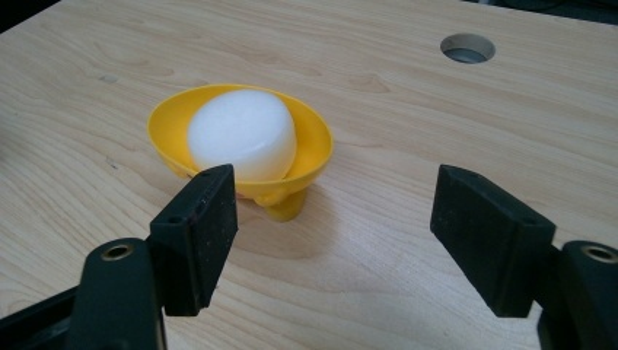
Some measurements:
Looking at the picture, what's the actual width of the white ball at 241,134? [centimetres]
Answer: 6.3
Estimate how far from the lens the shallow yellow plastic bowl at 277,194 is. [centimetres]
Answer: 18.0
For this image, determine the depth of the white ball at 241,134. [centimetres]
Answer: 18.0
